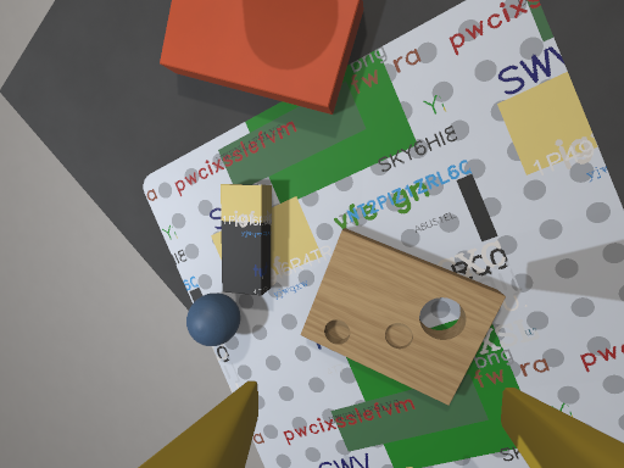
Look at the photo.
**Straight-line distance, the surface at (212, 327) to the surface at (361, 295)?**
0.120 m.

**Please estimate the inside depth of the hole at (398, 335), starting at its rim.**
0.004 m.

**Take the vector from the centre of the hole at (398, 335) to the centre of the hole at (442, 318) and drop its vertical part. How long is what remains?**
0.035 m.

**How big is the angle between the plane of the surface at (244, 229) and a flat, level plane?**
0°.

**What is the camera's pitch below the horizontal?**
76°.

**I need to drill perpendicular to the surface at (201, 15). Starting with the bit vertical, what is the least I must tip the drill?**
0°.

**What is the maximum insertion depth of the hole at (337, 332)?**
0.010 m.

